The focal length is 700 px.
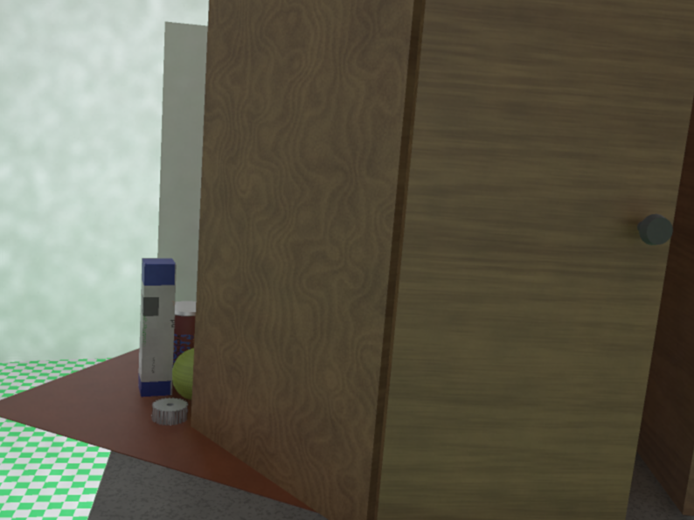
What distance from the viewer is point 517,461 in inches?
25.90

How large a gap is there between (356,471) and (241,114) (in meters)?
0.395

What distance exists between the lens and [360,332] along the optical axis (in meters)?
0.650

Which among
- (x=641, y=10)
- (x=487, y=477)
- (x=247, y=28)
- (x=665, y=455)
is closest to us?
(x=641, y=10)

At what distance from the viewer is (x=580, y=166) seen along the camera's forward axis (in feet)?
2.010

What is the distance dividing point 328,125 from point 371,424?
11.17 inches

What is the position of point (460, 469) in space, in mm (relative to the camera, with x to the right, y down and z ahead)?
(106, 196, 652)

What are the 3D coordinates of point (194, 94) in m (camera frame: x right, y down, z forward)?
(-0.309, -0.334, 1.416)

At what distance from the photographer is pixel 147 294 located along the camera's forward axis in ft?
3.114

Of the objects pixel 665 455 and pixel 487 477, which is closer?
pixel 487 477

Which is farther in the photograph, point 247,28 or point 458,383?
point 247,28

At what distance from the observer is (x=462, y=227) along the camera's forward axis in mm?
610

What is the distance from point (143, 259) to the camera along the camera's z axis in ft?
3.187

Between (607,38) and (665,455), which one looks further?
(665,455)

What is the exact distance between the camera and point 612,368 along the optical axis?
652 millimetres

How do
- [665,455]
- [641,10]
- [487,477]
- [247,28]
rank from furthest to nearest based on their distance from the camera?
[665,455]
[247,28]
[487,477]
[641,10]

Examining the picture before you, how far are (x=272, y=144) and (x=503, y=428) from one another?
36.6 cm

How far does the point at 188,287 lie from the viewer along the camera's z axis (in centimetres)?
148.6

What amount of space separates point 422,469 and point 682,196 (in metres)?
0.475

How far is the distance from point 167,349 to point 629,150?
65.2 cm

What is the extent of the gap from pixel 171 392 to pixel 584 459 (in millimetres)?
572

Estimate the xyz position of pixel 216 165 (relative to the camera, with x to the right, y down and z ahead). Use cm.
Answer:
(-15.2, -11.0, 81.3)

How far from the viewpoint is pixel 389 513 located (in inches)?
25.65
